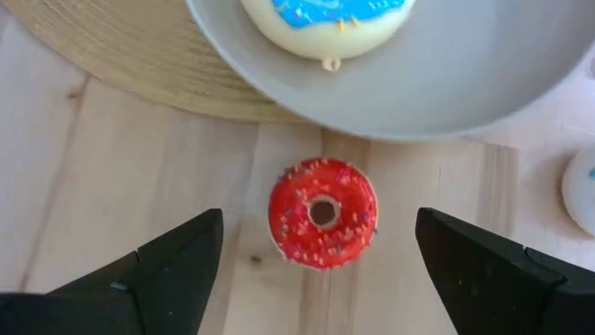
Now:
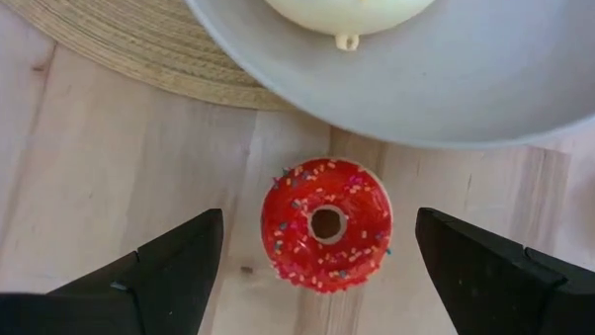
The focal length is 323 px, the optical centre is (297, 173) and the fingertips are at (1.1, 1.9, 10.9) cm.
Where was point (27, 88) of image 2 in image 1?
[62, 114]
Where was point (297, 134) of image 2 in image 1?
[294, 142]
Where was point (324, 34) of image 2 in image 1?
[313, 59]
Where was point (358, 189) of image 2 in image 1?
[347, 179]
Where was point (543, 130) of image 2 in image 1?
[494, 119]
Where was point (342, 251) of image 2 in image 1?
[337, 231]
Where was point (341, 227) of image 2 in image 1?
[335, 214]
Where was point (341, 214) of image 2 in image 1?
[334, 203]
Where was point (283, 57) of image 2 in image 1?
[281, 78]
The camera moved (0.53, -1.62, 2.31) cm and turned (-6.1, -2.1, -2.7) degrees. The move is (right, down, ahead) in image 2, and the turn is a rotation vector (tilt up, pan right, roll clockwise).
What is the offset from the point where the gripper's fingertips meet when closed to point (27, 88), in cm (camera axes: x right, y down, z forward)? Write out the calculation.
Same point in image 1: (62, 114)
Lens distortion: small
With the camera's turn undone = (62, 114) rotated by (6.1, 2.1, 2.7) degrees = (77, 69)
Shift in x = 77 − 27 = 50 px
Pixels from centre = 77 − 297 = -220 px
Depth = (focal length × move right − pixels from centre × move ahead) / shift = (323 × 0.53 − (-220) × 2.31) / 50 = (171.19 − (-508.2)) / 50 = 679.39 / 50 = 13.6 cm
Right of the camera ≈ -11.6 cm
Down from the camera ≈ -3.6 cm
From the fingertips = (right, down, depth) − fingertips = (-11.6, -3.6, 13.6) − (1.1, 1.9, 10.9) = (-12.7, -5.5, 2.7) cm
If I closed now, would that point be between the fingertips? no
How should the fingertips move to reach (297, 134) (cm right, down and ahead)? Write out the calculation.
Same point in image 1: (294, 142)
Lens distortion: small
With the camera's turn undone = (294, 142) rotated by (6.1, 2.1, 2.7) degrees = (308, 107)
Shift in y = 107 − 134 = -27 px
Pixels from centre = 107 − 173 = -66 px
Depth = (focal length × move down − pixels from centre × move ahead) / shift = (323 × (-1.62) − (-66) × 2.31) / (-27) = (-523.26 − (-152.46)) / (-27) = -370.8 / (-27) = 13.7 cm
Right of the camera = (x − centre x) × depth / focal length = (297 − 297) × 13.7 / 323 = 0.0 cm
Down from the camera = (y − centre y) × depth / focal length = (134 − 173) × 13.7 / 323 = -1.7 cm
From the fingertips = (right, down, depth) − fingertips = (0.0, -1.7, 13.7) − (1.1, 1.9, 10.9) = (-1.1, -3.6, 2.8) cm
If I closed now, would that point be between the fingertips? no
